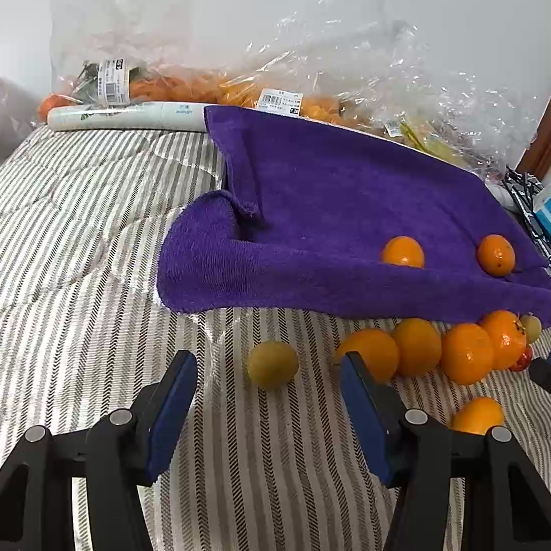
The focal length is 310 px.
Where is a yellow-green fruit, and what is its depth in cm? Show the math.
Pixel: (272, 361)
Opposite edges: (247, 369), (297, 360)
Size in pixels = √((297 − 247)² + (369 − 360)²) = 51 px
Actual size ≈ 2.4 cm
Distance = focal length × actual size / size in pixels = 310 × 2.4 / 51 = 14.6 cm
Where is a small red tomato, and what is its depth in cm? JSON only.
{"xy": [524, 361], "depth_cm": 17.3}
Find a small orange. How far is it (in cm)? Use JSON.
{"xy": [496, 253], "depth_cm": 23.1}
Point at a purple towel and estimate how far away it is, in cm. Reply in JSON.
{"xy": [313, 201], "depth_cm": 25.3}
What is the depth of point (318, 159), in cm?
29.8
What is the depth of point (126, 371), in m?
0.140
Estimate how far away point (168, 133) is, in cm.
30.4
